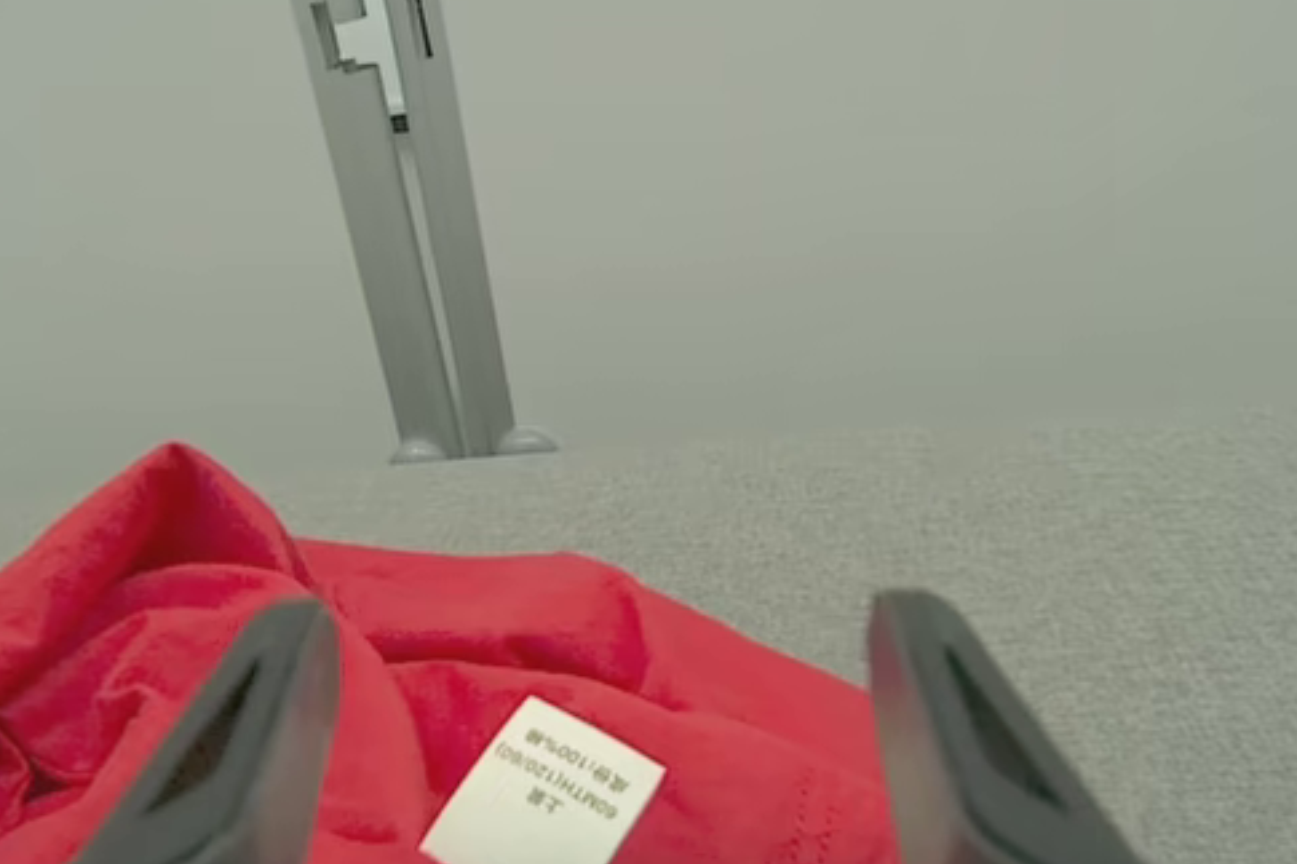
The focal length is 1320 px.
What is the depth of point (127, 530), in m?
0.279
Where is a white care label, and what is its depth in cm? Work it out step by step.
Pixel: (536, 819)
Edges: (475, 766), (613, 854)
Size in the image = sqrt((613 - 475)^2 + (854 - 766)^2) = 164 px
Physical size: about 2.6 cm
Depth = focal length * physical size / size in the image = 1320 * 2.6 / 164 = 20.9 cm
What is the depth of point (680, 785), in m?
0.233
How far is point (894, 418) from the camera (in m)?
0.790
